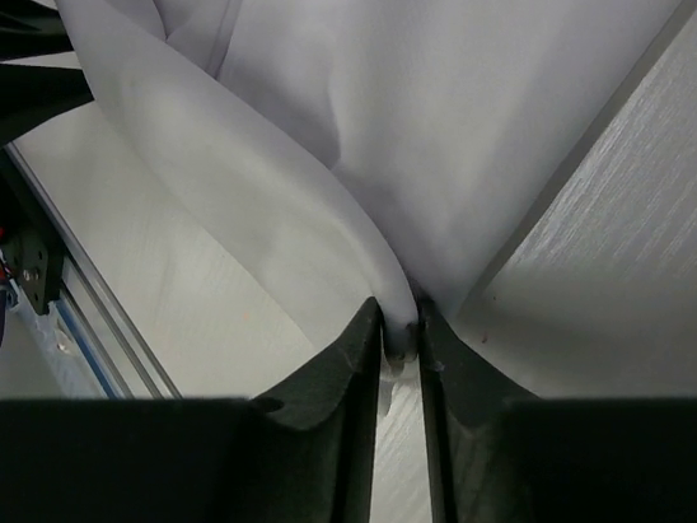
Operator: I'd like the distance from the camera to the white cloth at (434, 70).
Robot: 13.8cm.
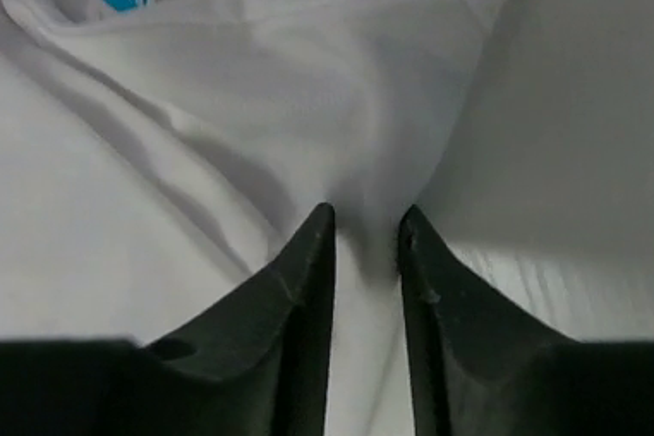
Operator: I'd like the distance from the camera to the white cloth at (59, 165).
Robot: 17.9cm.
